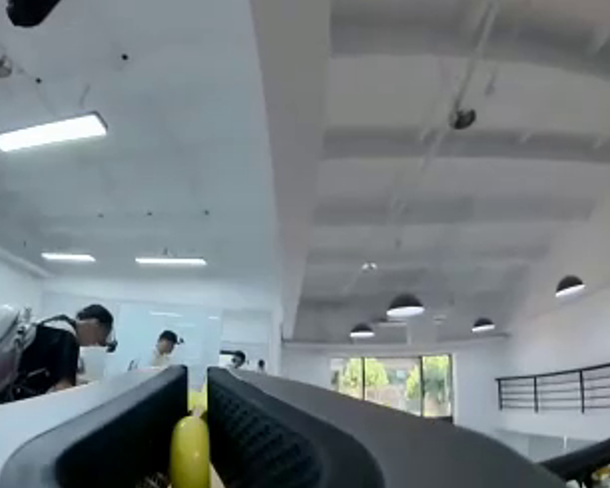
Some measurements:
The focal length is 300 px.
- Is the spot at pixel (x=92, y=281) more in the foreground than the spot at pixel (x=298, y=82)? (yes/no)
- no
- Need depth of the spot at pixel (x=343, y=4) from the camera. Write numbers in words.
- one hundred ninety centimetres
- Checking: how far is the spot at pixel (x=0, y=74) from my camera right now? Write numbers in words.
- one hundred six centimetres
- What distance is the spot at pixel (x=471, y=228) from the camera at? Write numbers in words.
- four hundred ninety-one centimetres
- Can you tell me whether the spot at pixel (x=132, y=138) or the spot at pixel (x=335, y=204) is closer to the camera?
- the spot at pixel (x=132, y=138)
